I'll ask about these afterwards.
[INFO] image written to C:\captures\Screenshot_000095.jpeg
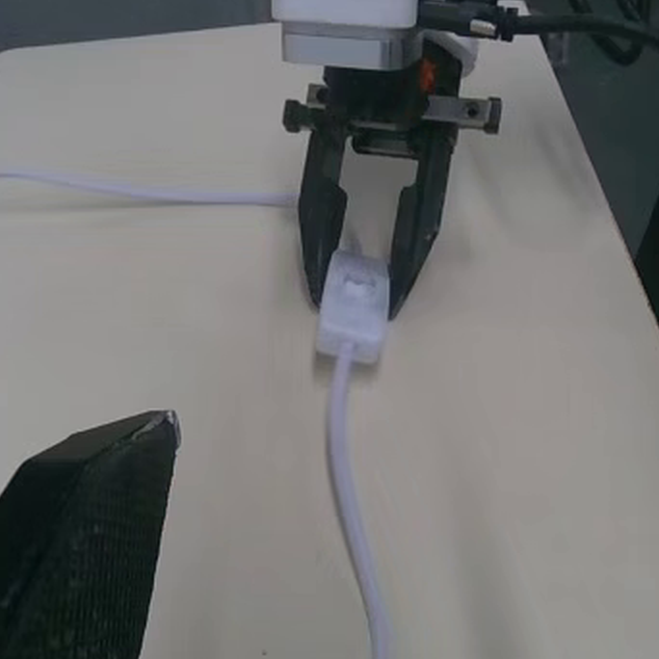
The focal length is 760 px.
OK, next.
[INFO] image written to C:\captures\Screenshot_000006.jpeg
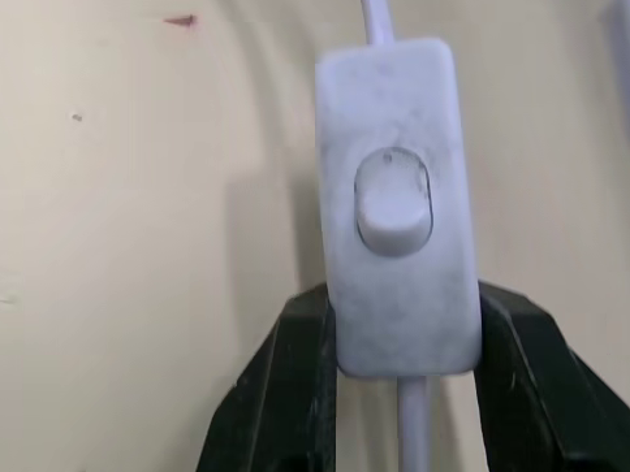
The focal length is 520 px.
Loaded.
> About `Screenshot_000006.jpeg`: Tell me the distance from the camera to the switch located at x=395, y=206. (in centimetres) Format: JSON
{"result_cm": 8.0}
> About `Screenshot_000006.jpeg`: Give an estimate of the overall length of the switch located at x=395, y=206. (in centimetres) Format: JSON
{"result_cm": 1.7}
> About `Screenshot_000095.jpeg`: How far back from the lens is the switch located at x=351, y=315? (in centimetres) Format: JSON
{"result_cm": 28.6}
